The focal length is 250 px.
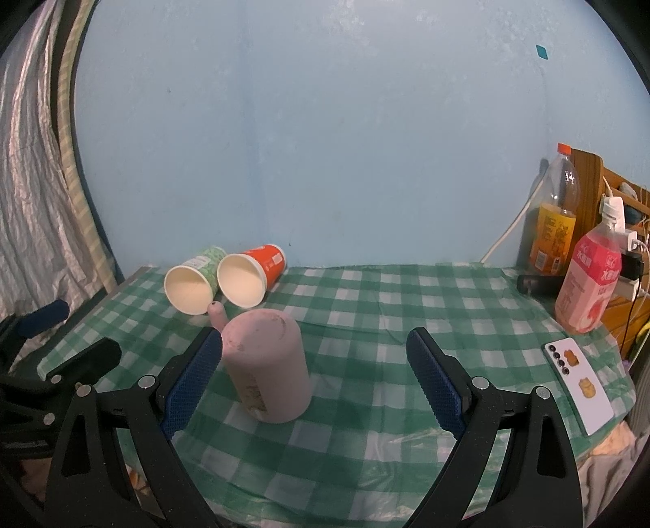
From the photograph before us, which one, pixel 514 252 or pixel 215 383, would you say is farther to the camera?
pixel 514 252

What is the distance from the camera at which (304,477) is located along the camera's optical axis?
154 mm

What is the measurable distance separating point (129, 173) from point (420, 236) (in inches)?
25.63

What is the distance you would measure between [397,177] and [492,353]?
0.306 meters

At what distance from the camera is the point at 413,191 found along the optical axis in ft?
1.281

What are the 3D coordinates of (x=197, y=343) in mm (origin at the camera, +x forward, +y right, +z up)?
(91, -48, -33)

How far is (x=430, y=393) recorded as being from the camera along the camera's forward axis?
0.260ft

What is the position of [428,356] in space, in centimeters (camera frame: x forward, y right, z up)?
(8.5, 4.4, -3.6)

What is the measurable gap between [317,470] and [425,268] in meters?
0.388

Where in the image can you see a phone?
(579, 382)

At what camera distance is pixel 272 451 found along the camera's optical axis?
0.179 m

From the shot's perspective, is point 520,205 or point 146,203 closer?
point 520,205

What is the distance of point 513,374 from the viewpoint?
208mm

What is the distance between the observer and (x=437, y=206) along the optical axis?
0.395m

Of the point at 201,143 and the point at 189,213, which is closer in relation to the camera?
the point at 201,143

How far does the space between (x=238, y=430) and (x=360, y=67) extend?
1.674ft

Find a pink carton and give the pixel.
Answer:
(588, 280)

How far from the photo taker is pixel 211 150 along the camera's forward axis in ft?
1.324

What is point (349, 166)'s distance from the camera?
388mm
